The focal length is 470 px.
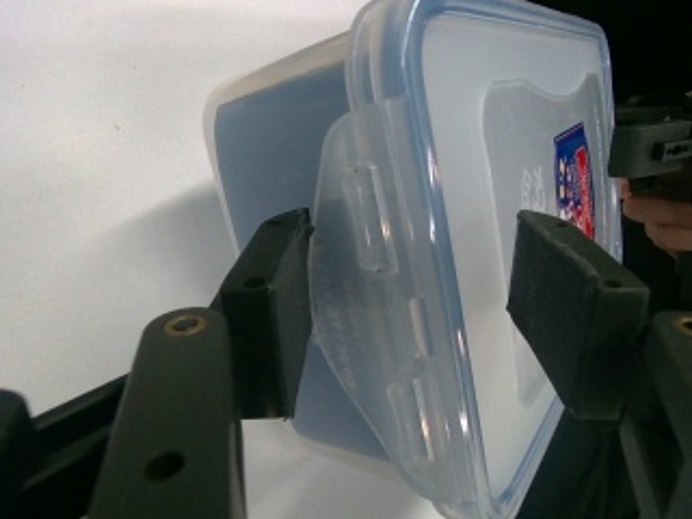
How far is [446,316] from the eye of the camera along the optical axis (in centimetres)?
9.3

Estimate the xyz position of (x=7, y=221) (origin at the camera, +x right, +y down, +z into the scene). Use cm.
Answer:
(-8.5, -1.0, 12.4)

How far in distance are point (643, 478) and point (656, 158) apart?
190 mm

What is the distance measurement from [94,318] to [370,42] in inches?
3.92

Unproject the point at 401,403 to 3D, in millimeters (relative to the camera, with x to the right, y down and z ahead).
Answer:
(12, 32, 103)

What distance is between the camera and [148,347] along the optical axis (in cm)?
6.9

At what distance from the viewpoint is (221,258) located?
6.26 inches

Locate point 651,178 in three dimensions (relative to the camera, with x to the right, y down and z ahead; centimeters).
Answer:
(18.2, -4.8, 26.5)

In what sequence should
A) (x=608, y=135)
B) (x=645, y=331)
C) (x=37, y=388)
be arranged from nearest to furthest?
(x=645, y=331)
(x=37, y=388)
(x=608, y=135)

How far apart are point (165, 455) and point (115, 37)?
15.5 cm

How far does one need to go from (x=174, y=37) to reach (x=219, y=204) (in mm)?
66

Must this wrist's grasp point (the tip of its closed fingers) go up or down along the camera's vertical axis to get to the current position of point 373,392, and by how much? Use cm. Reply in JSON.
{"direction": "down", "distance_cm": 3.5}

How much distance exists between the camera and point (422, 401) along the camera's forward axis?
99mm

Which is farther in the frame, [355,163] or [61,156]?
[61,156]

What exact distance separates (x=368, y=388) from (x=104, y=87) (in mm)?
125

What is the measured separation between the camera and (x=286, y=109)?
4.31 inches

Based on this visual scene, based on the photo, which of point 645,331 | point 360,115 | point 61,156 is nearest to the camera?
point 645,331

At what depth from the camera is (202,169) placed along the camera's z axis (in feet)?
0.544

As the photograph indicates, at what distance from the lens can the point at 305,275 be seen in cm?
10.2

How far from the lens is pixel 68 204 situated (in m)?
0.135

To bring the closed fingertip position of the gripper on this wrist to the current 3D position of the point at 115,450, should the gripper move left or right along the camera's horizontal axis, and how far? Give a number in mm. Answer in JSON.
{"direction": "left", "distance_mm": 38}

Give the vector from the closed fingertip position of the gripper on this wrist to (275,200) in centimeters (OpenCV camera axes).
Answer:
(-3.1, -1.1, 1.7)

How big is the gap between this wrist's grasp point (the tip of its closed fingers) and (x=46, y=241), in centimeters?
9.3

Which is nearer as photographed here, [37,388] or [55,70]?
[37,388]

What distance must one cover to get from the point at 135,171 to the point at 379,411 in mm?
104

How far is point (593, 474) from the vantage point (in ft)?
1.109

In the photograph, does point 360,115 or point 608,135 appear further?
point 608,135
